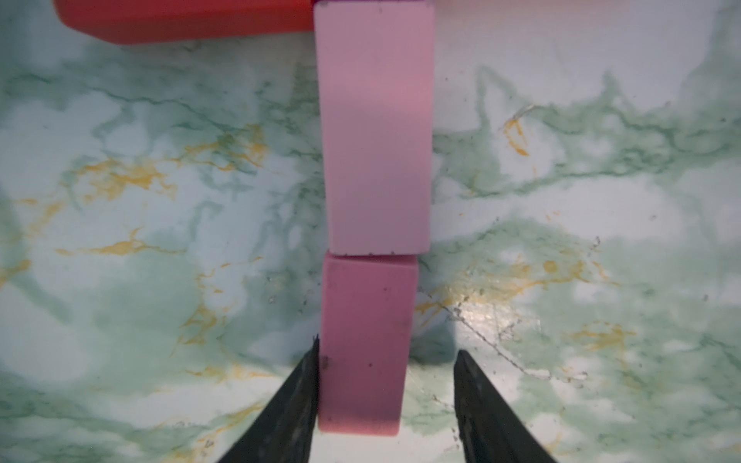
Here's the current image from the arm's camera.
Am I right that the dark pink rectangular block is wider than 6 cm? True or false?
false
Let me know the depth of the dark pink rectangular block. Roughly is fine.
8 cm
